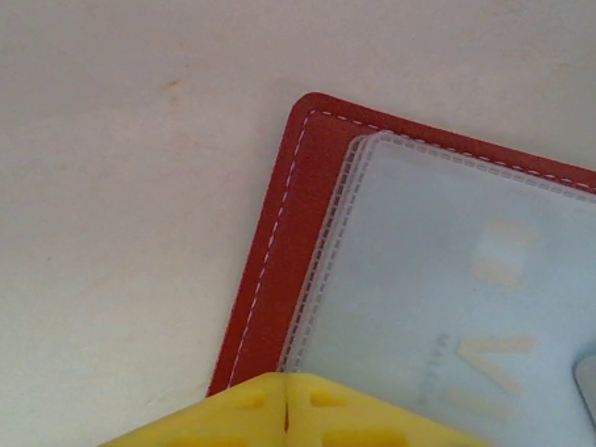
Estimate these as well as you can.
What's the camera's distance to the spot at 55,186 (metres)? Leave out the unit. 0.100
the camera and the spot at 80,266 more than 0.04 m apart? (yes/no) Yes
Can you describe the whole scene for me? A red holder with light stitching along its edge lies open on a pale, slightly marked surface. Clear plastic sleeves sit on top of it, with faint pale orange lettering showing through. Yellow gripper fingers reach in from the bottom, and part of a grey object shows at the right edge.
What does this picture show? A red stitched wallet-like holder with clear plastic sleeves lies on a pale surface, with yellow gripper fingers at the bottom edge.
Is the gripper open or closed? It looks closed.
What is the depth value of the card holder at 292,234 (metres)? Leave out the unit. 0.100
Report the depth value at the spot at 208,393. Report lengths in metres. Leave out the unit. 0.100
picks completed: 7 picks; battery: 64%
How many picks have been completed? 7 picks
